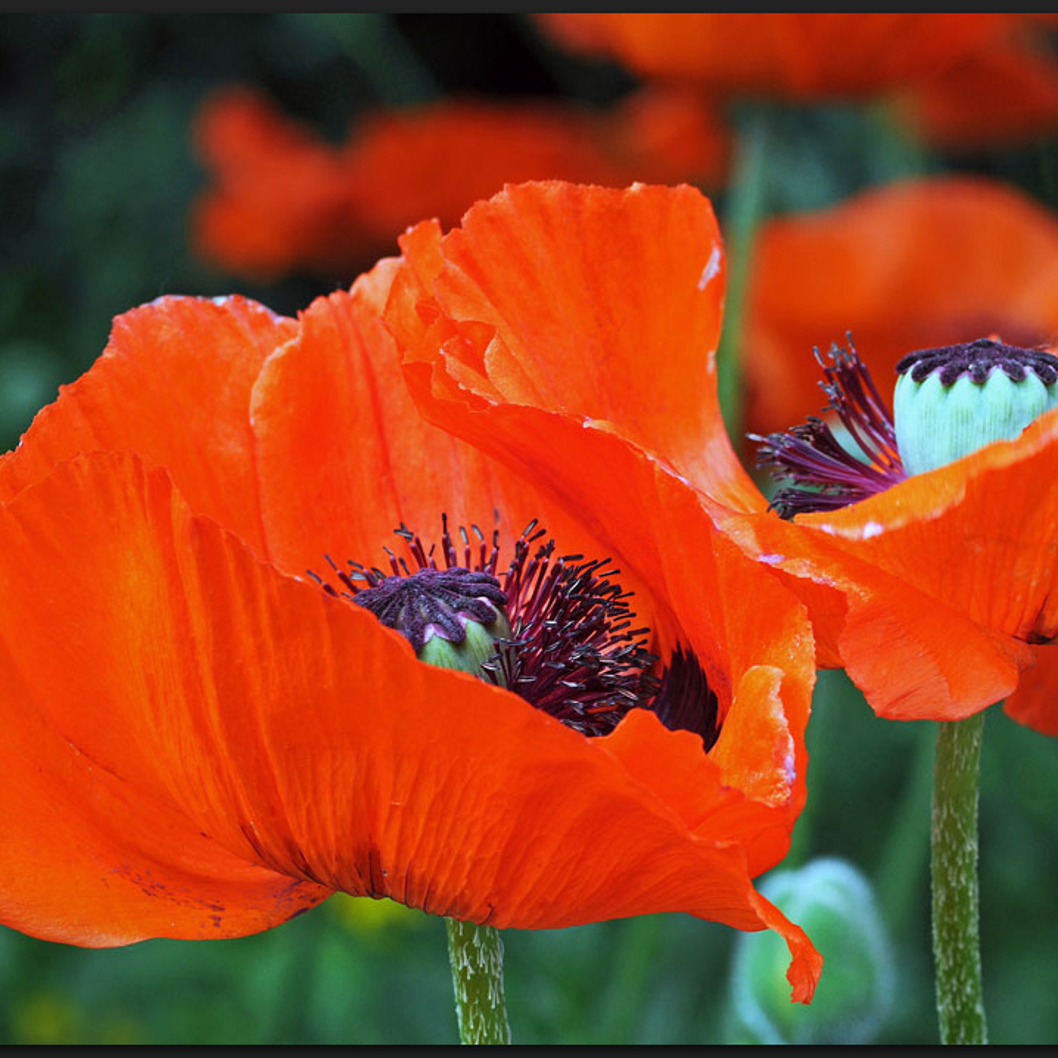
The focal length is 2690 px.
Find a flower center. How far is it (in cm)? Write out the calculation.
Location: (534, 629)
Edge pixels: (329, 560), (716, 708)
Apparent size = √((716 − 329)² + (708 − 560)²) = 414 px
Real size ≈ 5.1 cm
Distance = focal length × real size / apparent size = 2690 × 5.1 / 414 = 33.1 cm
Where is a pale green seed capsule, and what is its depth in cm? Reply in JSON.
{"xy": [970, 400], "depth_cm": 32.8}
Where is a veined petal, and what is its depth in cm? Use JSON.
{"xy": [246, 747], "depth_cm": 29.0}
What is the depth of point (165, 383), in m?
0.331
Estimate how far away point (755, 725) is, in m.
0.280
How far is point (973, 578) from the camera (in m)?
0.303
